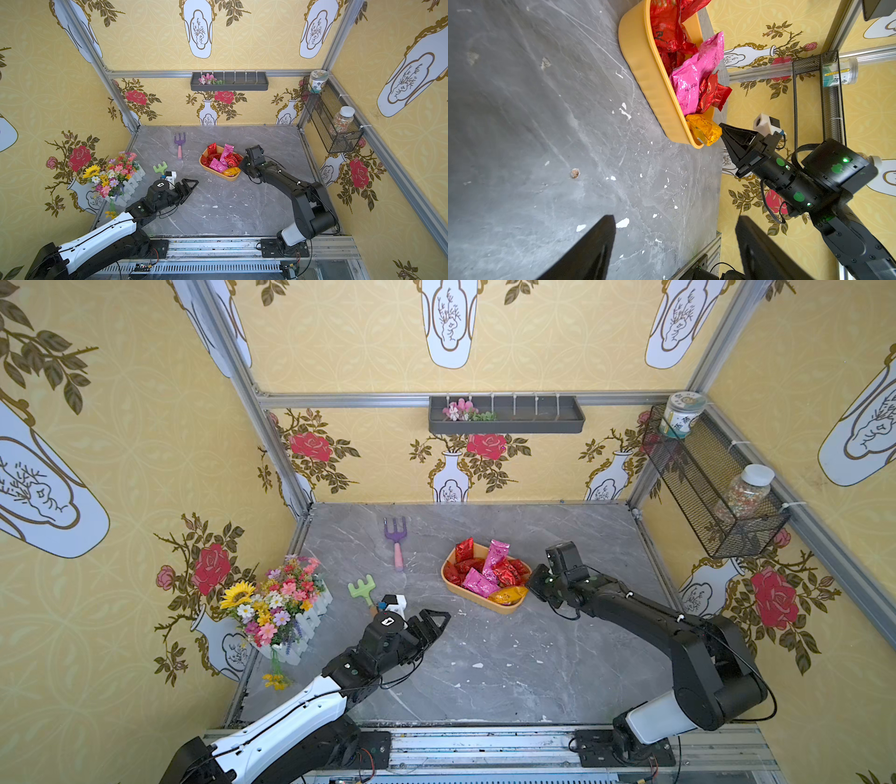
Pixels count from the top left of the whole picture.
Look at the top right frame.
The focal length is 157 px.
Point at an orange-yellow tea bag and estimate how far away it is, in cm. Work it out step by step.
Location: (705, 129)
Opposite edges: (686, 116), (717, 139)
Apparent size = √((717 - 686)² + (139 - 116)²) = 39 px
Physical size ≈ 6.5 cm
Depth = focal length × physical size / apparent size = 157 × 6.5 / 39 = 26.2 cm
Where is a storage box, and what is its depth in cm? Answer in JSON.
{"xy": [641, 60], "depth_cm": 20.1}
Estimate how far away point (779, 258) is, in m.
0.062
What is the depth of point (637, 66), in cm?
21.4
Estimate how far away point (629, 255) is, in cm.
23.9
